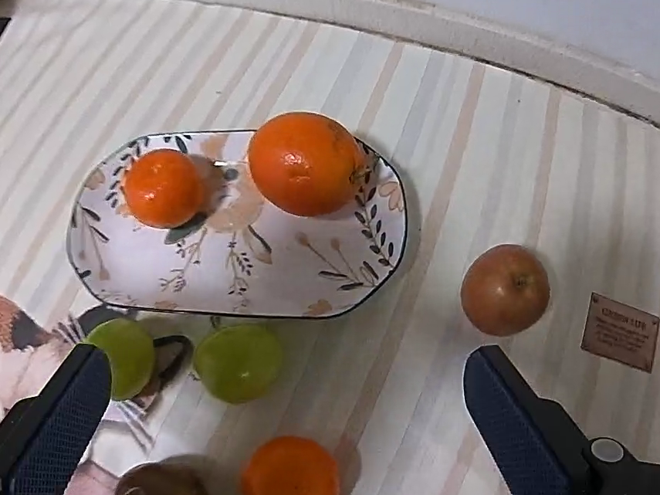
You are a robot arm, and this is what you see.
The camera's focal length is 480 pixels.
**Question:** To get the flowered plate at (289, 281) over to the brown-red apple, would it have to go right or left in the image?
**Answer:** right

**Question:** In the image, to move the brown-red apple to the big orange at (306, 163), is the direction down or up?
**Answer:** up

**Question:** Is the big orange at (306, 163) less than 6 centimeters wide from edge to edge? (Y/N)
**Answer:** N

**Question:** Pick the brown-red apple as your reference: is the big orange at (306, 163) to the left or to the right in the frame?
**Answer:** left

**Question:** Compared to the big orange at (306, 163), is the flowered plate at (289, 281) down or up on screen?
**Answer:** down

